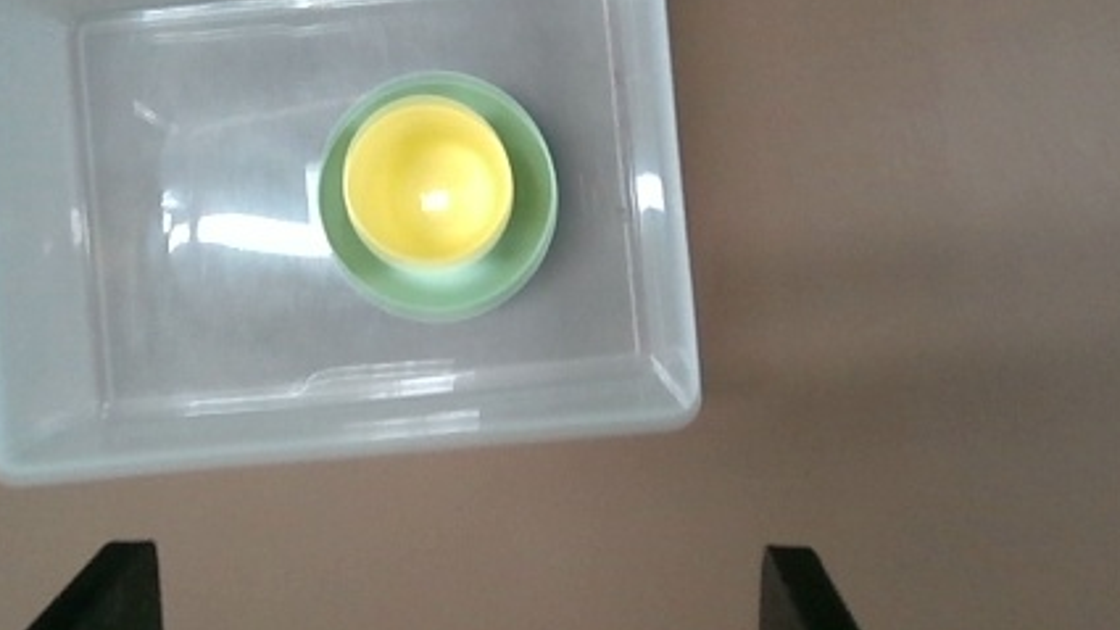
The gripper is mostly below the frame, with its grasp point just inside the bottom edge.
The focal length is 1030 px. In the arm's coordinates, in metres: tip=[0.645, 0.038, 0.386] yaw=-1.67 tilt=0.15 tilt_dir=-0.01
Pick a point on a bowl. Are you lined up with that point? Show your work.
Bowl: at (531, 251)
Where the gripper would land: (518, 378)
Error right in the image ≈ 0.009 m
Error up in the image ≈ 0.067 m
Image right, in the arm's axes = (cos(yaw), sin(yaw)) = (cos(-1.67), sin(-1.67)) = (-0.099, -0.995)
Image up, in the arm's axes = (-sin(yaw), cos(yaw)) = (0.995, -0.099)
Move = error right × image right + error up × image up = 0.009 × (-0.099, -0.995) + 0.067 × (0.995, -0.099) = (0.066, -0.016) m
Target = tip + move = (0.645, 0.038) + (0.066, -0.016) = (0.711, 0.022) m
Length of the move = √(0.066² + (-0.016)²) = 0.068 m
Lined up (within 0.02 m)? 0.068 ≥ 0.02, so no
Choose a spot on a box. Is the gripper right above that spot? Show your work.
Box: at (151, 264)
Where the gripper would land: (518, 378)
Error right in the image ≈ -0.197 m
Error up in the image ≈ 0.065 m
Image right, in the arm's axes = (cos(yaw), sin(yaw)) = (cos(-1.67), sin(-1.67)) = (-0.099, -0.995)
Image up, in the arm's axes = (-sin(yaw), cos(yaw)) = (0.995, -0.099)
Move = error right × image right + error up × image up = -0.197 × (-0.099, -0.995) + 0.065 × (0.995, -0.099) = (0.084, 0.190) m
Target = tip + move = (0.645, 0.038) + (0.084, 0.190) = (0.729, 0.228) m
Length of the move = √(0.084² + 0.190²) = 0.208 m
Lined up (within 0.02 m)? 0.208 ≥ 0.02, so no
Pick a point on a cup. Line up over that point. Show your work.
Cup: at (430, 175)
Where the gripper would land: (518, 378)
Error right in the image ≈ -0.041 m
Error up in the image ≈ 0.106 m
Image right, in the arm's axes = (cos(yaw), sin(yaw)) = (cos(-1.67), sin(-1.67)) = (-0.099, -0.995)
Image up, in the arm's axes = (-sin(yaw), cos(yaw)) = (0.995, -0.099)
Move = error right × image right + error up × image up = -0.041 × (-0.099, -0.995) + 0.106 × (0.995, -0.099) = (0.110, 0.030) m
Target = tip + move = (0.645, 0.038) + (0.110, 0.030) = (0.755, 0.068) m
Length of the move = √(0.110² + 0.030²) = 0.114 m
Lined up already (within 0.02 m)? 0.114 ≥ 0.02, so no
